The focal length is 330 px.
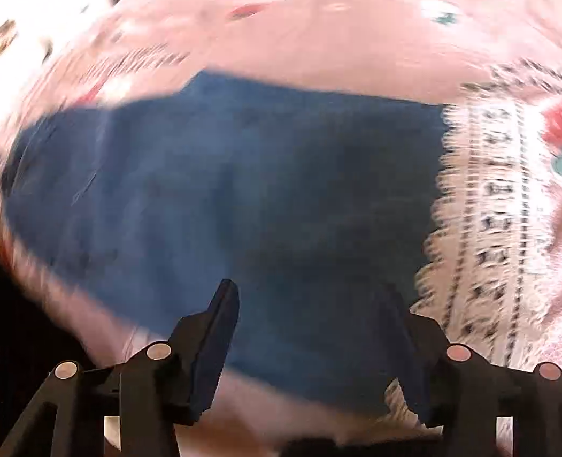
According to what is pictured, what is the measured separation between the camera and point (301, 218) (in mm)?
192

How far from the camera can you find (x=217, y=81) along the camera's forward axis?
0.291 meters

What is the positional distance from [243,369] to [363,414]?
0.222 ft

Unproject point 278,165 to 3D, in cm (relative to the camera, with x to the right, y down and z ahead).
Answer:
(-0.2, -4.2, 21.6)

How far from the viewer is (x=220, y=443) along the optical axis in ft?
0.524

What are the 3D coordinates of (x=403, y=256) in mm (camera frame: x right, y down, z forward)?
(64, 15, 164)

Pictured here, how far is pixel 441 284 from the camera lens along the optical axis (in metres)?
0.151

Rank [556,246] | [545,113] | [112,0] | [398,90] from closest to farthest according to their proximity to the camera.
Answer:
1. [556,246]
2. [545,113]
3. [398,90]
4. [112,0]

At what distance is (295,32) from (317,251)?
31.5 centimetres

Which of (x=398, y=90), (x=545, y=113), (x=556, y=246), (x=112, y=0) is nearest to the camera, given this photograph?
(x=556, y=246)

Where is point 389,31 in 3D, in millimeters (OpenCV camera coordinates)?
(123, -229, 317)

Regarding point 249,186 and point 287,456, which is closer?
point 287,456

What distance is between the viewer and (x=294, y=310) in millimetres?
167

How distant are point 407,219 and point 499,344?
86 mm

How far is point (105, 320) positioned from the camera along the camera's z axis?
0.682ft

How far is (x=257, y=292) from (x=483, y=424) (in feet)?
0.456

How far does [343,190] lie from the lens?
19.4 centimetres

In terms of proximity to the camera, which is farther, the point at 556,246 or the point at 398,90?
the point at 398,90

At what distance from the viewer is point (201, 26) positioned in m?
0.439

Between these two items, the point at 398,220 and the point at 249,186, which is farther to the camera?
the point at 249,186

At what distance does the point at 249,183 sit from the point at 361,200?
74 mm

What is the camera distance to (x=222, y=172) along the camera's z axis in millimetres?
226

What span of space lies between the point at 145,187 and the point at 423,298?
210mm
